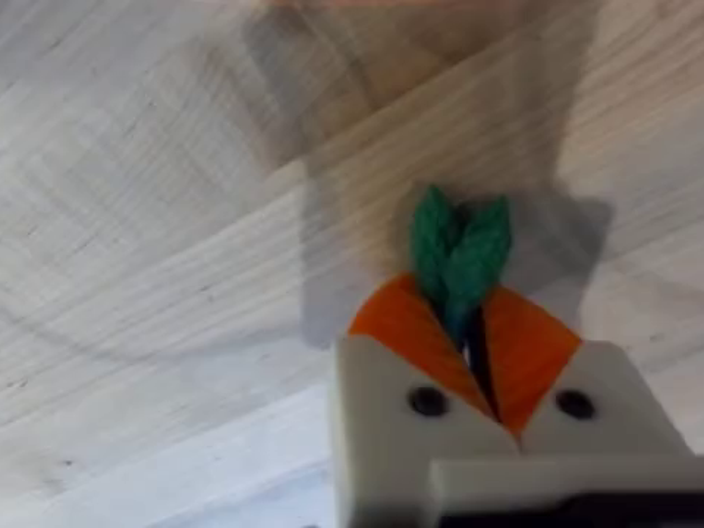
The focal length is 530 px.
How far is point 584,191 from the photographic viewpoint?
0.599 ft

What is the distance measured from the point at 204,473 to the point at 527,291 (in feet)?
0.58

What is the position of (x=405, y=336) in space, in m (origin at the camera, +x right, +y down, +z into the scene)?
(0.016, 0.022, 0.159)

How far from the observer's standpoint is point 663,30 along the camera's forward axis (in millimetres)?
156

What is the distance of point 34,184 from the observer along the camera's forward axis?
0.17 metres

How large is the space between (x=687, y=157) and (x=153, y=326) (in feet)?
0.65

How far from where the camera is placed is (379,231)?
7.39 inches

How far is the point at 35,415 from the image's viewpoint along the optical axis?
23.4 centimetres

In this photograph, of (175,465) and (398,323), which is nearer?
(398,323)

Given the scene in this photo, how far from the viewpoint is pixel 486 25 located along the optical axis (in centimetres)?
15.3

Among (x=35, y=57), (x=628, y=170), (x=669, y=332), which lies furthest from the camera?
(x=669, y=332)

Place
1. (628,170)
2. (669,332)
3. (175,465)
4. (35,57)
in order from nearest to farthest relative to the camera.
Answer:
(35,57)
(628,170)
(669,332)
(175,465)

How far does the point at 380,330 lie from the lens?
0.533 feet

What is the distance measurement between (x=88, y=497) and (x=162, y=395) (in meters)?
0.09

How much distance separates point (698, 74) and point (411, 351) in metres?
0.12

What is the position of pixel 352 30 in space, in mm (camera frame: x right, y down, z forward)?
(0, -66, 152)

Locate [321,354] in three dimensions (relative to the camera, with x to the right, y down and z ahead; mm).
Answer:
(-13, 37, 219)

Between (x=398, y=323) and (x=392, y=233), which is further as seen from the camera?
(x=392, y=233)

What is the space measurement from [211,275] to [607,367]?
0.13 metres

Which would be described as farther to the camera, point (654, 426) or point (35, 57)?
point (35, 57)

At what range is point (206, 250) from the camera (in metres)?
0.19

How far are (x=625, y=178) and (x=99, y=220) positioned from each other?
0.583 feet

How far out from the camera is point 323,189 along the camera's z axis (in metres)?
0.18
